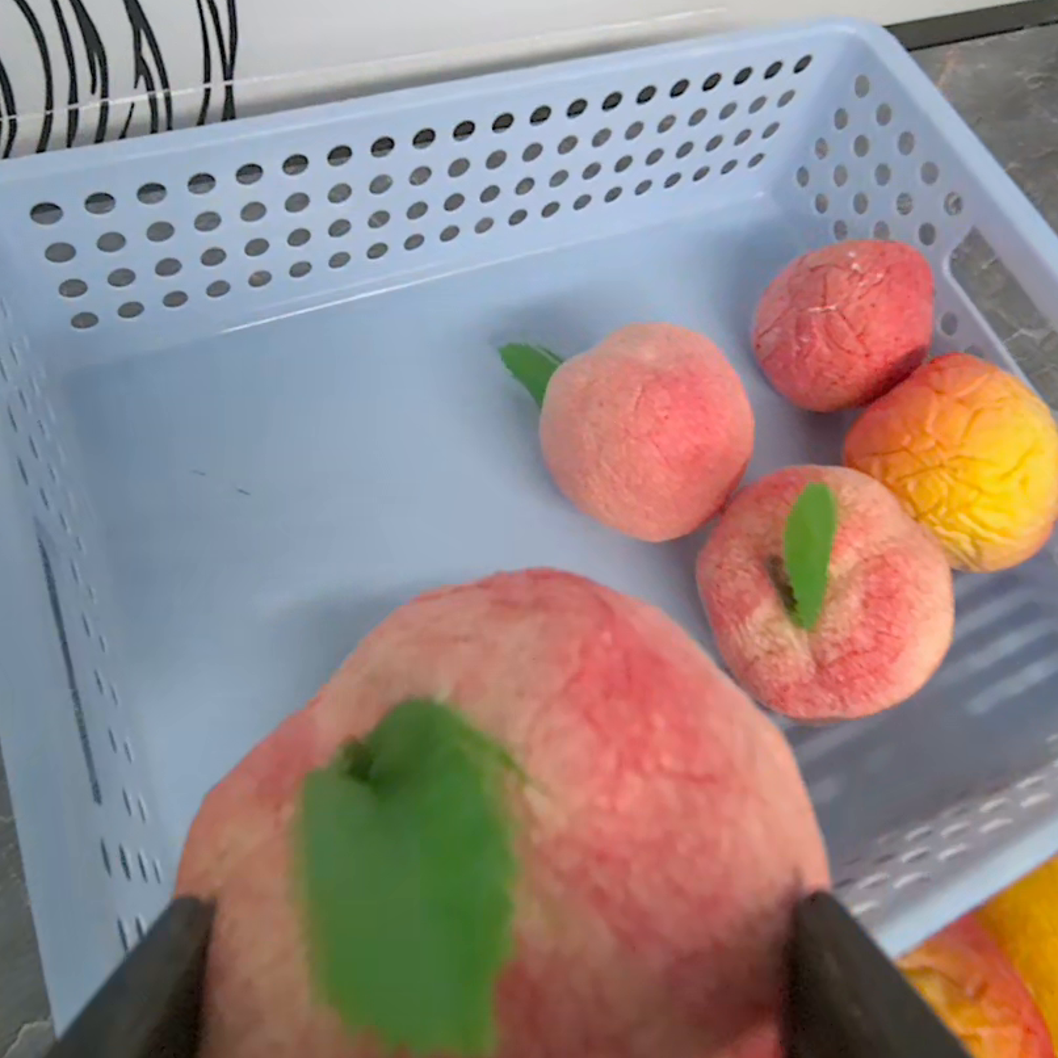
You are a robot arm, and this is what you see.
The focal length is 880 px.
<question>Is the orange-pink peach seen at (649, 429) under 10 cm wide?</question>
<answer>Yes.</answer>
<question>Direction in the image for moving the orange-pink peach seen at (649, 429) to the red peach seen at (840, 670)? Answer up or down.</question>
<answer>Down.</answer>
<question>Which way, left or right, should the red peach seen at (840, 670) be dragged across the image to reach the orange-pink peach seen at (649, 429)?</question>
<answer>Left.</answer>
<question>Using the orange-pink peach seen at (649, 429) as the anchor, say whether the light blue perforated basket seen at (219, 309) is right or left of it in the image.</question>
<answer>Left.</answer>
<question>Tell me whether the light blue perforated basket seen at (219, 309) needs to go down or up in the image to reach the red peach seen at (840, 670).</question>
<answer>Down.</answer>
